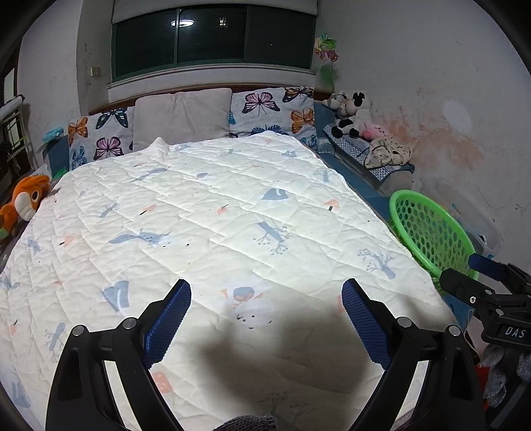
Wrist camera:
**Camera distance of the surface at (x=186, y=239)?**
about 256 millimetres

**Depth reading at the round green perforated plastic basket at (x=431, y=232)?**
about 406 millimetres

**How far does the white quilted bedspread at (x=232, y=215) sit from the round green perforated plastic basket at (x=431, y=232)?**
about 499 millimetres

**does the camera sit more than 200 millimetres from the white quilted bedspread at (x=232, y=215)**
yes

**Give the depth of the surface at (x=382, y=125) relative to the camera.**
about 1069 millimetres

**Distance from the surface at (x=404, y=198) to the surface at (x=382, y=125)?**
about 1012 millimetres

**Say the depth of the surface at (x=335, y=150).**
about 1313 millimetres

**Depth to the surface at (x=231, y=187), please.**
about 355 millimetres

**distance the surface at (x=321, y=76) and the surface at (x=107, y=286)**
about 2153 millimetres

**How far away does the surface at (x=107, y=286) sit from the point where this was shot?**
about 188 millimetres

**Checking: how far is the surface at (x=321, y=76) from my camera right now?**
about 1530 millimetres

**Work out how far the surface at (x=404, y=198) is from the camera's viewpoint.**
about 390 millimetres

